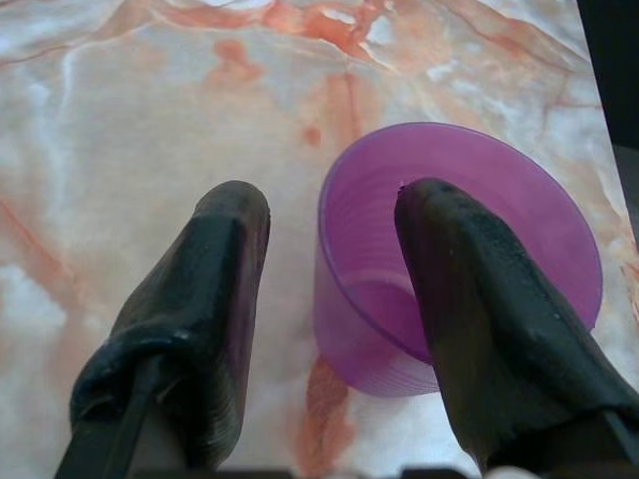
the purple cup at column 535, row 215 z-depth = 13.4 centimeters
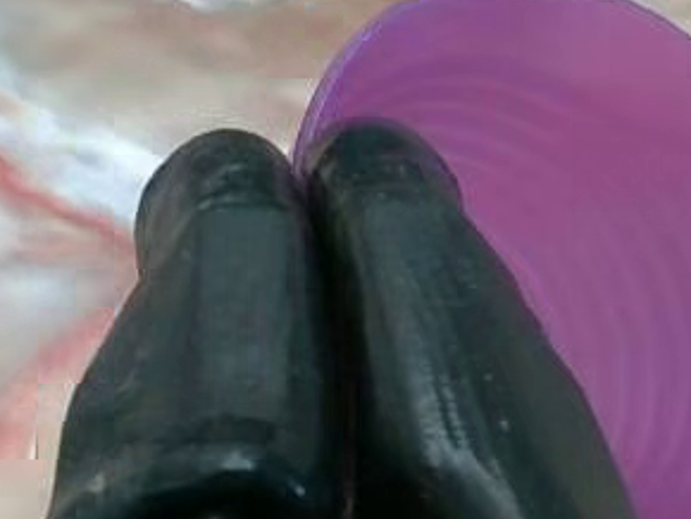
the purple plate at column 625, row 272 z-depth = 15.2 centimeters
